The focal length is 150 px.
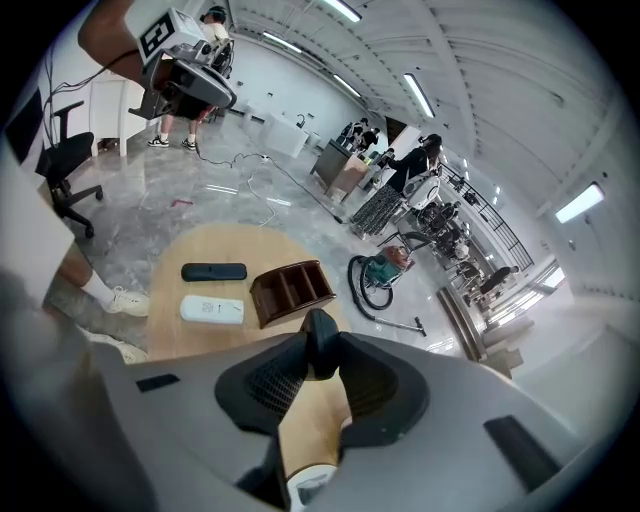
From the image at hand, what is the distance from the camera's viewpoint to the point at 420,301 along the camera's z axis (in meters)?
1.97

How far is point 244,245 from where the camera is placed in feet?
1.38

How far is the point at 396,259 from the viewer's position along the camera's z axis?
4.224ft

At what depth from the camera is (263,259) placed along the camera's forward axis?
1.415 ft

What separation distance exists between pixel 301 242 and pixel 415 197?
125.3 cm

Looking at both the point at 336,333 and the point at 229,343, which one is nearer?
the point at 336,333

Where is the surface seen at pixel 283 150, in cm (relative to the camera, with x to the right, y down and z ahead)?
(-81.3, -223.0, 270.1)

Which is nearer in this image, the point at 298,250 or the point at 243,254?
the point at 243,254

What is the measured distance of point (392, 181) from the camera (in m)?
1.57

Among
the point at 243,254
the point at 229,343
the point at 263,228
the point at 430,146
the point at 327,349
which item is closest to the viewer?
the point at 327,349

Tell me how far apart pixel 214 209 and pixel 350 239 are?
4.860 ft

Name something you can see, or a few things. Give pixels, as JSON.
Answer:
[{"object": "organizer", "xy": [293, 291]}]

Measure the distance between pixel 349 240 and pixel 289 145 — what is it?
2.48m

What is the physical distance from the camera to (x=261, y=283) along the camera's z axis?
318mm

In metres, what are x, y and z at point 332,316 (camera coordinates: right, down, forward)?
(0.030, 0.179, 0.439)

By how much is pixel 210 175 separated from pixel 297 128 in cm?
228.6

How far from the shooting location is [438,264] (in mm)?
3123

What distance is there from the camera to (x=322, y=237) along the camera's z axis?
1.54 m
